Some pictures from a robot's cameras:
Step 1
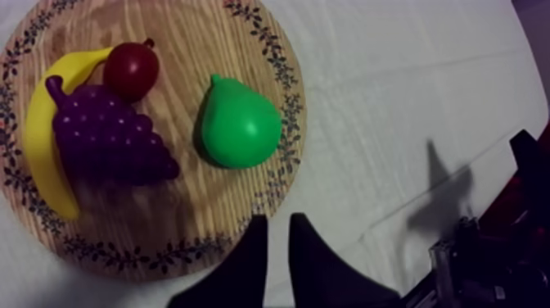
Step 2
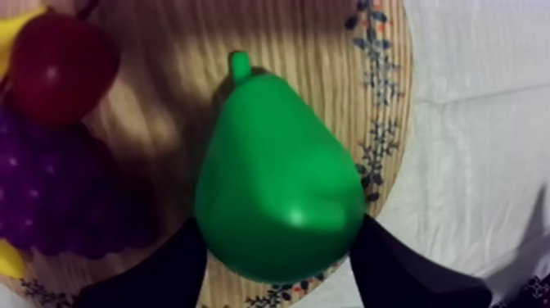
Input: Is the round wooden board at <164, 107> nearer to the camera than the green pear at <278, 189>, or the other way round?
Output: green pear
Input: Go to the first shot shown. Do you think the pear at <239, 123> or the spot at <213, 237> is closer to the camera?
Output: pear at <239, 123>
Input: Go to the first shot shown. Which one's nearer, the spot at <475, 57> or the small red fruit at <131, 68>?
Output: small red fruit at <131, 68>
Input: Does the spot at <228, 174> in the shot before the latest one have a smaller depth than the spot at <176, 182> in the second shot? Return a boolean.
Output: False
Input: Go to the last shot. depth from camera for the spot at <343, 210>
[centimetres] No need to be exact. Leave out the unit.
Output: 12
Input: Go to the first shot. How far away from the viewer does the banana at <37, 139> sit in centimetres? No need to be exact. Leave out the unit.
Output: 20
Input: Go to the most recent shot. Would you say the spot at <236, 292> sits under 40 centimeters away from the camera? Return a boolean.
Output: True
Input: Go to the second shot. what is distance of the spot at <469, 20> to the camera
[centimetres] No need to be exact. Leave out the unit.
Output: 18
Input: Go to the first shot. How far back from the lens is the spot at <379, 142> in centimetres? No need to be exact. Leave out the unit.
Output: 39
